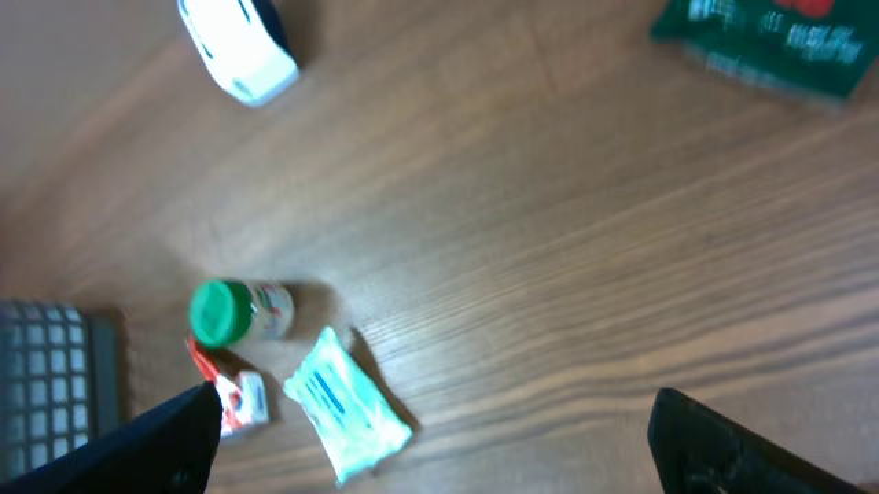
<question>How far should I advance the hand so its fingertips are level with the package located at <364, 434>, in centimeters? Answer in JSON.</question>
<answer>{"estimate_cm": 23.0}</answer>
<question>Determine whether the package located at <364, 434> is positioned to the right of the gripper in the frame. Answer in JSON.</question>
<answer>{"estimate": false}</answer>
